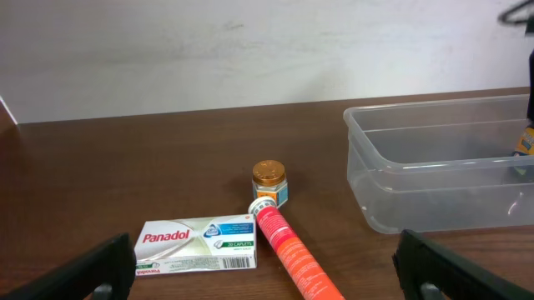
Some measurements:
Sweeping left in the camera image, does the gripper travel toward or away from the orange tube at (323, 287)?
Away from.
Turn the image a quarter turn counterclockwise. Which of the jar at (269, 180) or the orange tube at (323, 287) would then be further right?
The orange tube.
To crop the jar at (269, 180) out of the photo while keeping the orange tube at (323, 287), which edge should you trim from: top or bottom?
Top.
